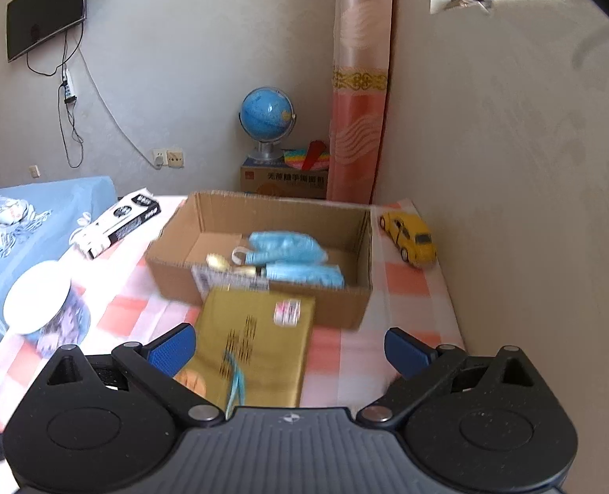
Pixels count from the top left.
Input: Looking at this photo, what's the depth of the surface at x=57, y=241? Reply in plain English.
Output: It's 61.1 cm away.
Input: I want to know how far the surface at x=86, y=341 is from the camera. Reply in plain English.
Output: Its depth is about 25.4 cm.
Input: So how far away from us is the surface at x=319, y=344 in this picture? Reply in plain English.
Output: Around 27.9 cm.
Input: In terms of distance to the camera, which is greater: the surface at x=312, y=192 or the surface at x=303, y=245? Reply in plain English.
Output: Looks like the surface at x=312, y=192.
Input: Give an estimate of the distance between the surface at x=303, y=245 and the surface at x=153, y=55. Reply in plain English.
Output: Estimated: 127.2 cm.
